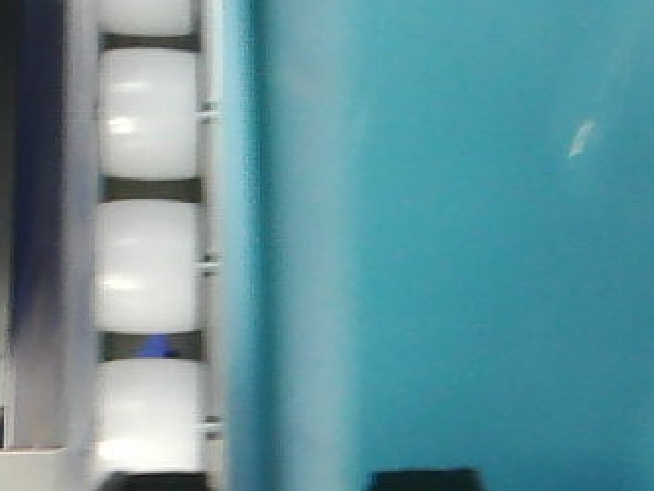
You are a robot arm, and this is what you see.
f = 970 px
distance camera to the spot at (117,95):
246 millimeters
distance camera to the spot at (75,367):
255 millimeters
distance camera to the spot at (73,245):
257 millimeters
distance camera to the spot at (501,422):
188 millimeters
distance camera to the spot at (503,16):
191 millimeters
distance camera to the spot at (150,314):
247 millimeters
